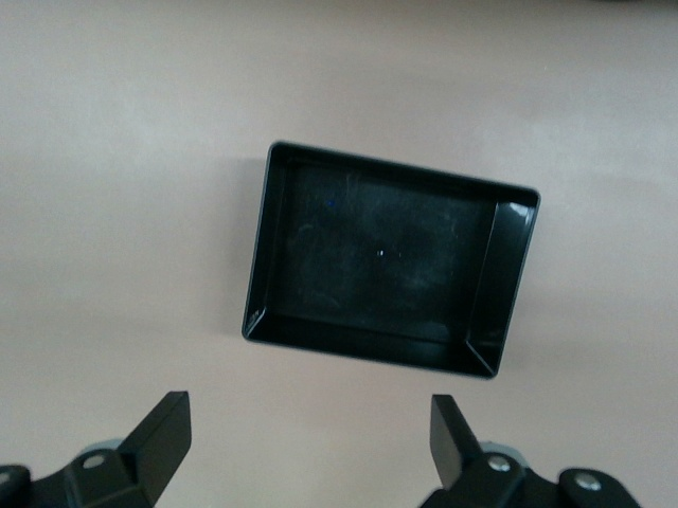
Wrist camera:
**Question:** I'm wondering how far the box at (506, 285) is from the spot at pixel (631, 237). Answer in millimetres. A rough figure will do.
**Answer:** 231

**Question:** The box at (506, 285) or the spot at pixel (207, 358), which one's closer?
**Answer:** box at (506, 285)

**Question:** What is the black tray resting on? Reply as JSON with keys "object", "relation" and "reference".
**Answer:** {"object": "black tray", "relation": "on", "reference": "light beige surface"}

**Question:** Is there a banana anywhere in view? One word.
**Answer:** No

**Question:** Tell me the distance between the camera and the spot at pixel (461, 424). Answer in millimetres. A rough figure will do.
**Answer:** 125

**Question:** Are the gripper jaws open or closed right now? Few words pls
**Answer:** open, jaws spread apart

